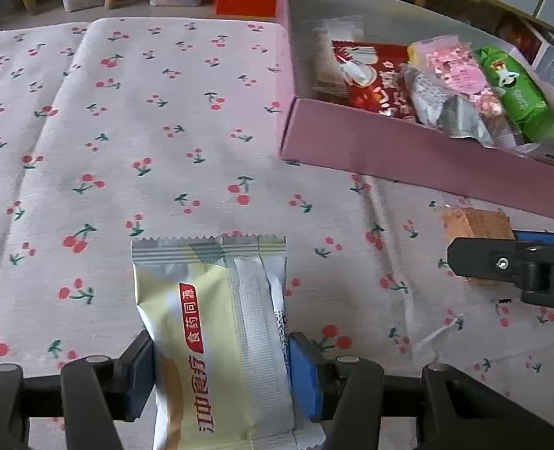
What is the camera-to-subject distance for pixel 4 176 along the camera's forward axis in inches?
7.80

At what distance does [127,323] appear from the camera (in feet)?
0.544

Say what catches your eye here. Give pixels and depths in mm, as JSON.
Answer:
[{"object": "pale yellow snack packet", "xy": [217, 346], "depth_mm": 139}, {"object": "cherry-print cloth", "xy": [1, 156], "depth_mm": 206}]

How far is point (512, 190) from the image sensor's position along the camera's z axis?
249mm

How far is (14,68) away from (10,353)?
228mm

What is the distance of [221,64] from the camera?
0.943 feet

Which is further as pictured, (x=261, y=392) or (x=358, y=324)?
(x=358, y=324)

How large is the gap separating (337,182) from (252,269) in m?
0.100

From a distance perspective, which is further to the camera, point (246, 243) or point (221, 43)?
point (221, 43)

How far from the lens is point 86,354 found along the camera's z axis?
154 millimetres

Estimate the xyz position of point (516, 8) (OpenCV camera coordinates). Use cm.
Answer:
(75.4, -66.0, 100.0)

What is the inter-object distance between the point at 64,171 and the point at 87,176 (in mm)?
15

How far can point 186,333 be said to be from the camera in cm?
13.9

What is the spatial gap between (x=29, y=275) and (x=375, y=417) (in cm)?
16.5

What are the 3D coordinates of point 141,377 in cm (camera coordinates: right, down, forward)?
(-3.8, 4.3, 10.8)

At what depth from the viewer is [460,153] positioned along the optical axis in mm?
225

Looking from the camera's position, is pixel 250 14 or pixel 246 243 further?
pixel 250 14

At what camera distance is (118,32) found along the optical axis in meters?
0.296
